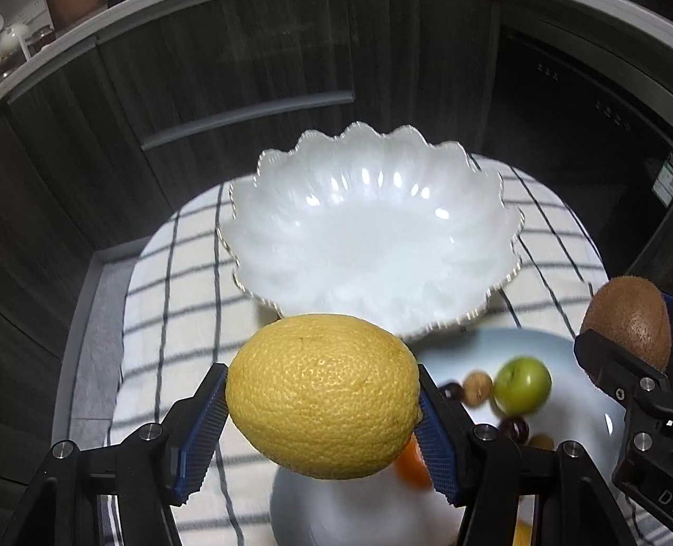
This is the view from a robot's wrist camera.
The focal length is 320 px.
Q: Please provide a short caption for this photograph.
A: Robotic grippers hold fruit above a table in a kitchen.
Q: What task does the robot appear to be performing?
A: The robot appears to be moving pieces of fruit between the plate and the empty bowl.
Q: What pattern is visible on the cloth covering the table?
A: Dark grid lines on white
Q: Find the distance between the lemon seen at (323, 396) and the camera. Report lengths in inches.
A: About 2.9 inches
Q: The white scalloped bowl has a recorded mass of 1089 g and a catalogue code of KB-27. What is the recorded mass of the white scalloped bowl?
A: The recorded mass of the white scalloped bowl is 1089 g.
